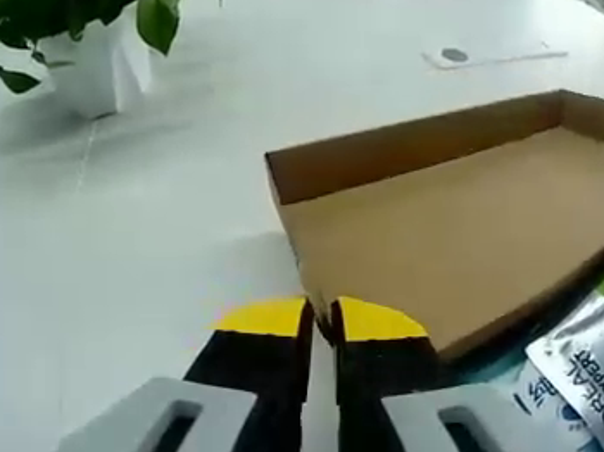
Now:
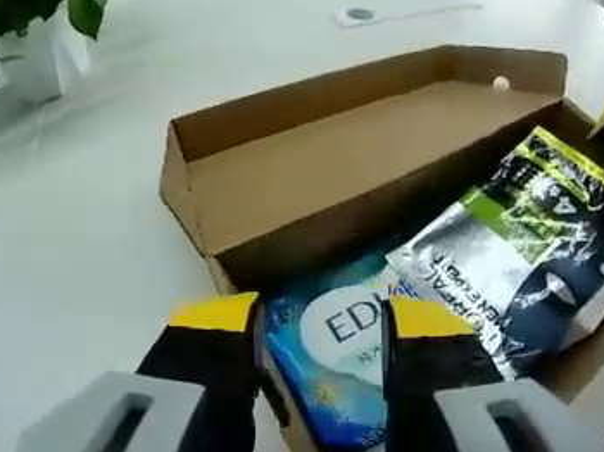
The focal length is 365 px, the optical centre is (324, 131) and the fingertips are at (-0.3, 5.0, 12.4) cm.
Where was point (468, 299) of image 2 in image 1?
out of view
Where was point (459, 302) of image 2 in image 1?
[597, 398]
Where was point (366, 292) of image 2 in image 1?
[505, 391]
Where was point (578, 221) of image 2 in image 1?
out of view
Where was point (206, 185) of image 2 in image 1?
[312, 235]
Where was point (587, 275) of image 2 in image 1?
out of view
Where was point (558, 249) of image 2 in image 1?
out of view
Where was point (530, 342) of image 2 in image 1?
out of view
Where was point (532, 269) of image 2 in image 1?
out of view
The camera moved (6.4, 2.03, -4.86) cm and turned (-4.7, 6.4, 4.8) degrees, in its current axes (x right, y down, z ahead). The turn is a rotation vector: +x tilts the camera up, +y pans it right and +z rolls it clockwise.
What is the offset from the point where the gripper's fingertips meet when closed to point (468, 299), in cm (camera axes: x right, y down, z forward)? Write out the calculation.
Same point in image 1: out of view, so can't triangulate
Depth ~ 18.6 cm
Right of the camera ~ 8.5 cm
Down from the camera ~ 9.9 cm
From the fingertips = (right, down, depth) - fingertips = (8.5, 9.9, 18.6) - (-0.3, 5.0, 12.4) = (8.8, 4.9, 6.2) cm
Is that point where the fingertips would close? no
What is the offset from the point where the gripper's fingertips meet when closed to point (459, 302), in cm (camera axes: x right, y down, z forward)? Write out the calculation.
Same point in image 1: (597, 398)
Lens distortion: too large to triangulate
Depth ~ 18.7 cm
Right of the camera ~ 8.0 cm
Down from the camera ~ 10.1 cm
From the fingertips = (right, down, depth) - fingertips = (8.0, 10.1, 18.7) - (-0.3, 5.0, 12.4) = (8.3, 5.1, 6.3) cm
Is that point where the fingertips would close? no
